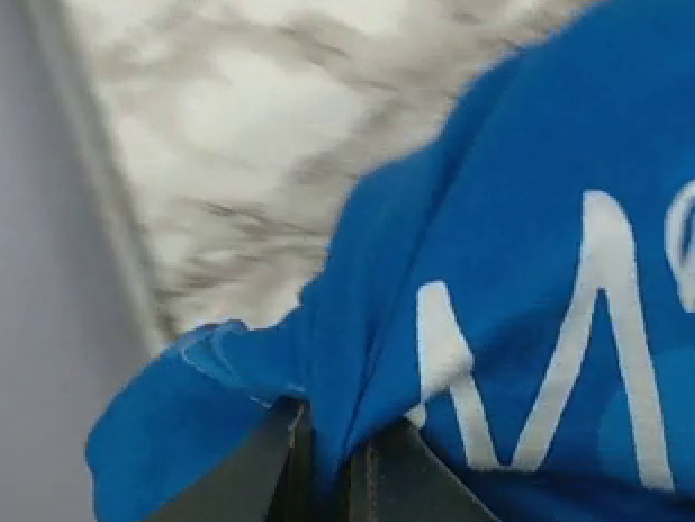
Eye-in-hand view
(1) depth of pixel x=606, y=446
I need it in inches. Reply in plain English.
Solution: I'd estimate 5.0 inches.
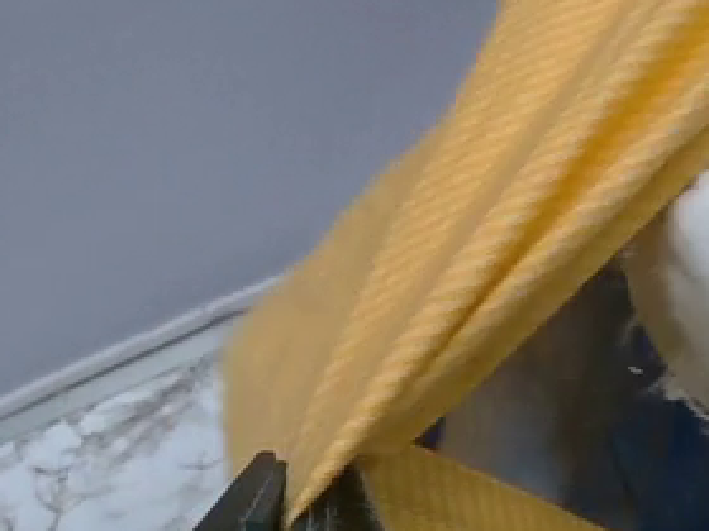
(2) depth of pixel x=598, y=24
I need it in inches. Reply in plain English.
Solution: I'd estimate 5.1 inches.
